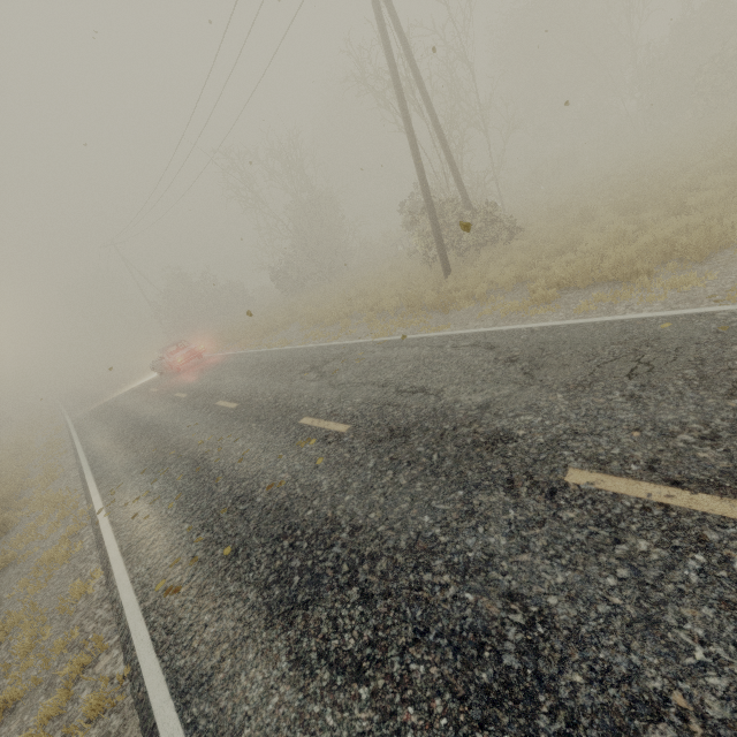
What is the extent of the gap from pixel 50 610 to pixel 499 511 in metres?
7.02

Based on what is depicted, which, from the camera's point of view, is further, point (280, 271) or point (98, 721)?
point (280, 271)

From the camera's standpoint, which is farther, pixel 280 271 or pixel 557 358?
pixel 280 271

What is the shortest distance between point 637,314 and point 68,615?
970 cm

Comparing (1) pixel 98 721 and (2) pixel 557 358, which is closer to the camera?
(1) pixel 98 721

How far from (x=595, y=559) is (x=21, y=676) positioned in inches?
272

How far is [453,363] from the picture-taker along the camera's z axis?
679 centimetres

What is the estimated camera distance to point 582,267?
25.1 ft

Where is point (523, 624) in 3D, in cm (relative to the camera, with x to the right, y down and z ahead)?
(110, 181, 261)

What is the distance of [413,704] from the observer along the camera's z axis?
8.20 ft

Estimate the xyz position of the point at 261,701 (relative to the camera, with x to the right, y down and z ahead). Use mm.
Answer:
(-859, 2689, 2973)

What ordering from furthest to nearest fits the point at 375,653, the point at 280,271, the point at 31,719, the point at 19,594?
the point at 280,271, the point at 19,594, the point at 31,719, the point at 375,653

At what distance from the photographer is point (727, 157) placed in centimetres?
1081

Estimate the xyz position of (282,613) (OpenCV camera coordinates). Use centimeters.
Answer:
(-84, 239, 360)

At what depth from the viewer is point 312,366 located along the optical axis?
10328 millimetres

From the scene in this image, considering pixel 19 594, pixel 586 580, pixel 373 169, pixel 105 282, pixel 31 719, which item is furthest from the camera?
pixel 105 282

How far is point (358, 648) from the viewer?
2.98 meters

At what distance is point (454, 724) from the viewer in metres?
2.31

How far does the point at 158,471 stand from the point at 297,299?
18385 mm
